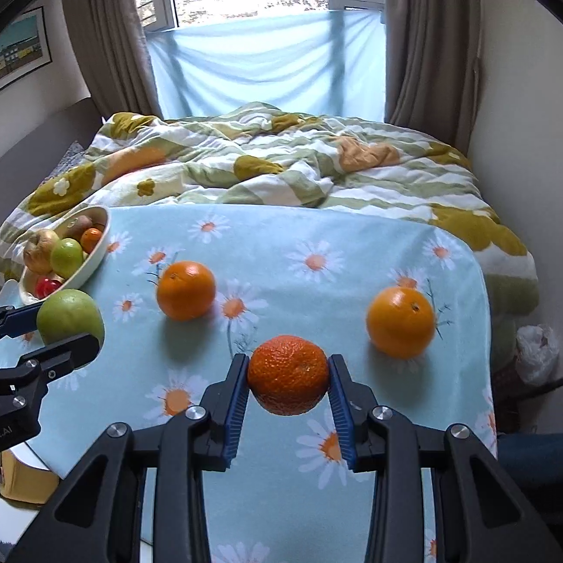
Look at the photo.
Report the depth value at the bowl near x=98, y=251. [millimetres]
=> Around 281 mm.
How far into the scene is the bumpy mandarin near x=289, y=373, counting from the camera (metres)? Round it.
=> I'd say 0.10 m.
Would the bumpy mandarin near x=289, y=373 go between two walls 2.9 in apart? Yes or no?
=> yes
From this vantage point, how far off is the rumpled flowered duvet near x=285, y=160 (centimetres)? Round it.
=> About 76 cm from the camera.
